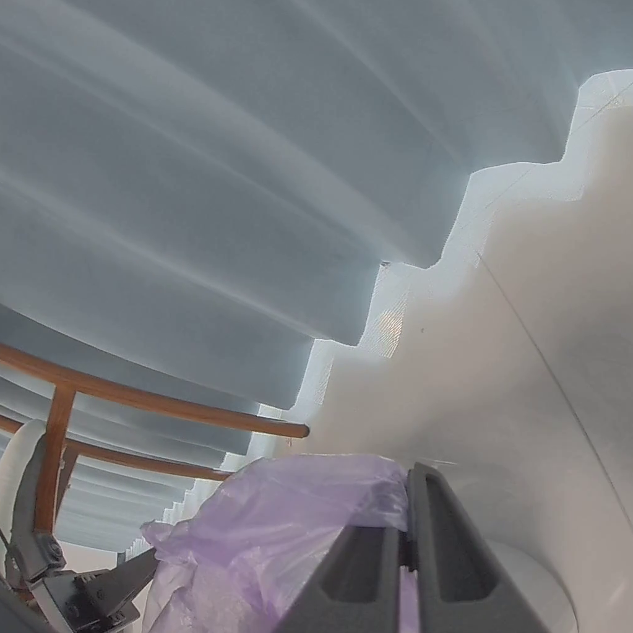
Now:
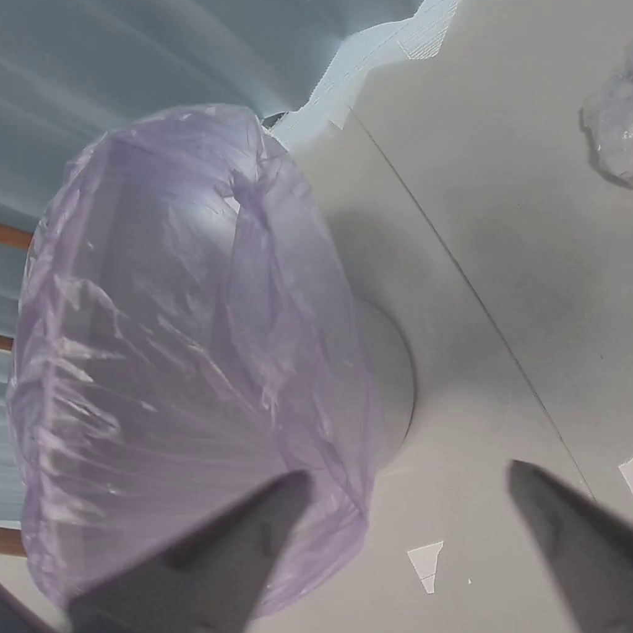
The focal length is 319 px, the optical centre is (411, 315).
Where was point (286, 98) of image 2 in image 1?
[415, 255]
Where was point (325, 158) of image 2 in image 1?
[463, 337]
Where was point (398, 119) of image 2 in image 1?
[559, 311]
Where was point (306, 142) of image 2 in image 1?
[435, 303]
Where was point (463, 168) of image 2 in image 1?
out of view
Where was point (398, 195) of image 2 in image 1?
[567, 427]
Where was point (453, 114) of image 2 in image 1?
out of view
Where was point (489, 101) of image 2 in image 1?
out of view
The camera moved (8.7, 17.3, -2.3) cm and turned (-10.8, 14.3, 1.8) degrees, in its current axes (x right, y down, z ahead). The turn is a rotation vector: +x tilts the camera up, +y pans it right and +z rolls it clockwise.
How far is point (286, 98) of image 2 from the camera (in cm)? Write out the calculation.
Same point in image 1: (415, 255)
Lens distortion: too large to triangulate
Depth by eye ≈ 39.6 cm
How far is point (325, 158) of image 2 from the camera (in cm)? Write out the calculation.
Same point in image 1: (463, 337)
Lens distortion: too large to triangulate
Depth by eye ≈ 41.4 cm
